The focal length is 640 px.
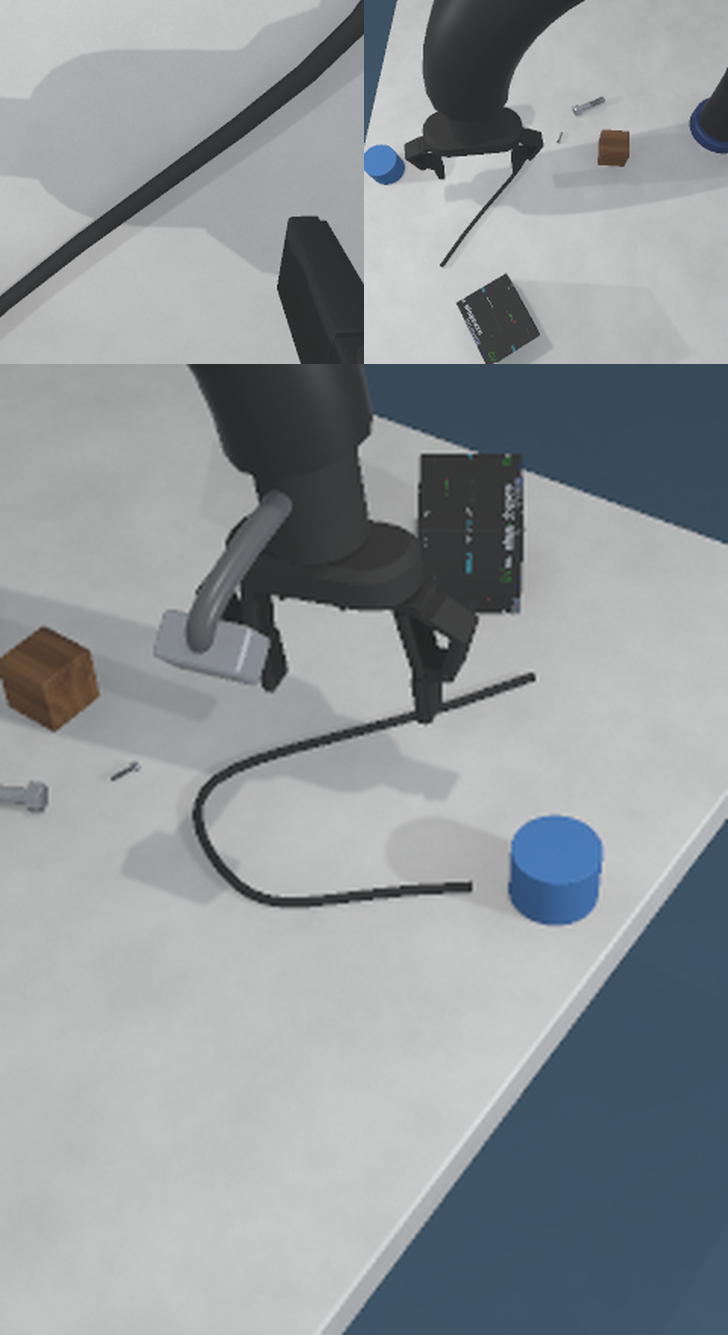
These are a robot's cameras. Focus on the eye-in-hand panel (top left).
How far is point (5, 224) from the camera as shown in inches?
7.82

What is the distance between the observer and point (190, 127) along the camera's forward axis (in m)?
0.178

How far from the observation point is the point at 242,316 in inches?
8.71

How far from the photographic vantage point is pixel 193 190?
19.1cm

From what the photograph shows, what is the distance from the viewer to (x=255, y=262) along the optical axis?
20.7cm

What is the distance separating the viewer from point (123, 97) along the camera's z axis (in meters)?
0.173
